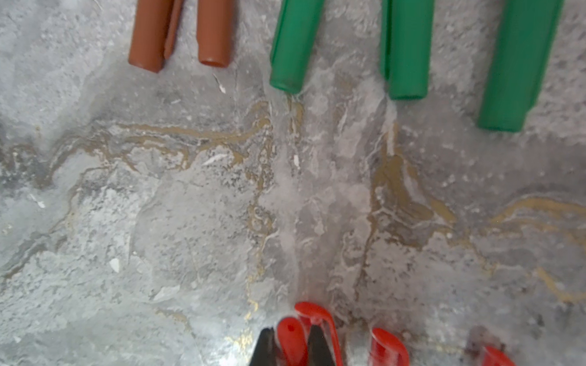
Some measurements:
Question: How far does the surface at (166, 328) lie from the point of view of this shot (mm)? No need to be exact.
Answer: 128

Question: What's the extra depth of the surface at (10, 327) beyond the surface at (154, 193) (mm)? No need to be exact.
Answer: 29

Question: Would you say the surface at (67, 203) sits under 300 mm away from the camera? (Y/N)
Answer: Y

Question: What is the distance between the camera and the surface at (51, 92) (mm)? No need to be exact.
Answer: 131

